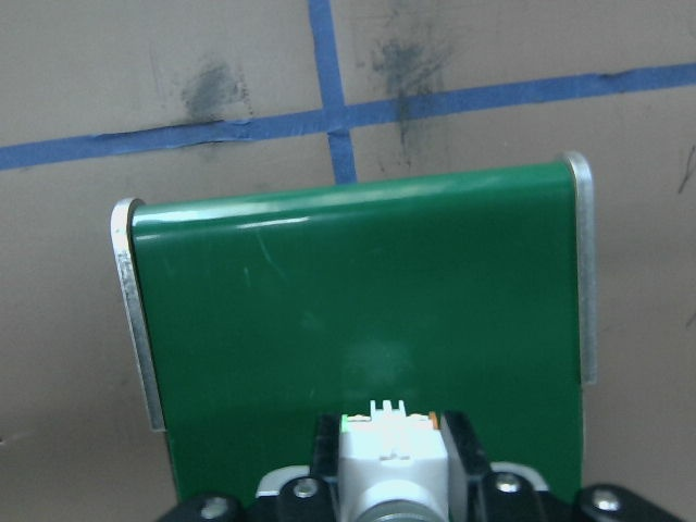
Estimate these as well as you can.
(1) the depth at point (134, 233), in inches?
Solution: Close to 6.6 in.
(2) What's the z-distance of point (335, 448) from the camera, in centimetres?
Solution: Depth: 13.0 cm.
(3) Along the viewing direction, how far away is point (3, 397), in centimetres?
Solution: Maybe 25.1 cm.
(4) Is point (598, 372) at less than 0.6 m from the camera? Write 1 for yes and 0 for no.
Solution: 1
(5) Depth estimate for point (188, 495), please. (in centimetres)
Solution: 18.4 cm or so.
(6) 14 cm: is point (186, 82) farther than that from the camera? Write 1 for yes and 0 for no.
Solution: 1
